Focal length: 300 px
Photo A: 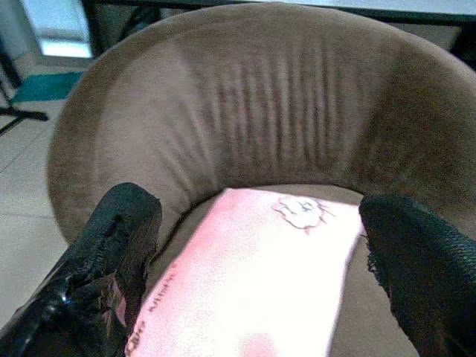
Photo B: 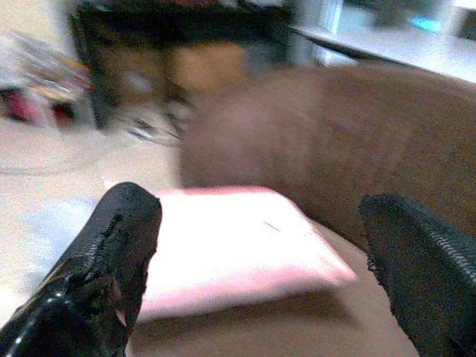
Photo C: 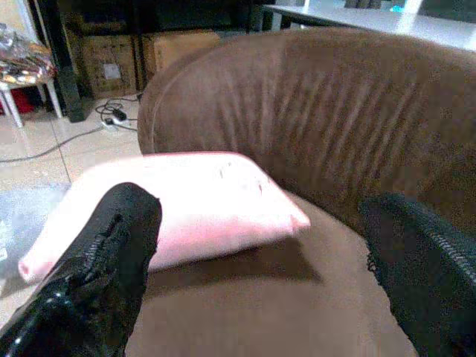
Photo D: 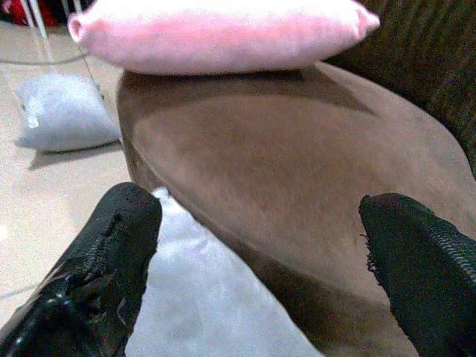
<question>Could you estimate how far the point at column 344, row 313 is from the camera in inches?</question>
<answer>12.2 inches.</answer>
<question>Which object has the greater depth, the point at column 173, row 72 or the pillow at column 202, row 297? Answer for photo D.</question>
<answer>The point at column 173, row 72.</answer>
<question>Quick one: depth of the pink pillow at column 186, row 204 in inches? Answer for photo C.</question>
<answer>17.2 inches.</answer>
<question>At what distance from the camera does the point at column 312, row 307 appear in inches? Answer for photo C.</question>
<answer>18.4 inches.</answer>
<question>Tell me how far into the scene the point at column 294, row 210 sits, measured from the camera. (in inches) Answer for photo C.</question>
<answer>17.9 inches.</answer>
